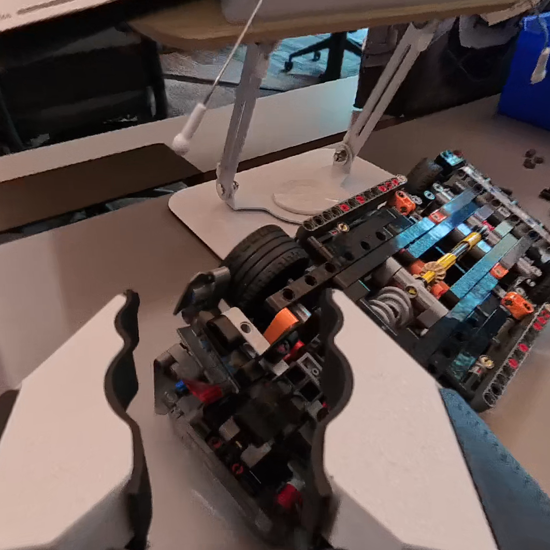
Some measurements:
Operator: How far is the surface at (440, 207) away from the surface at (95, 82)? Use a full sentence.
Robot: The estimated distance from the surface at (95, 82) to the surface at (440, 207) is 1.161 metres.
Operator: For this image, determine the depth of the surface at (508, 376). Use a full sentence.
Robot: Measured from the camera, the surface at (508, 376) is 0.203 metres away.
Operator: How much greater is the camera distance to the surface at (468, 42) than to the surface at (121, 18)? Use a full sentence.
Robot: With the surface at (121, 18) set to zero depth, the surface at (468, 42) sits at 0.393 metres.
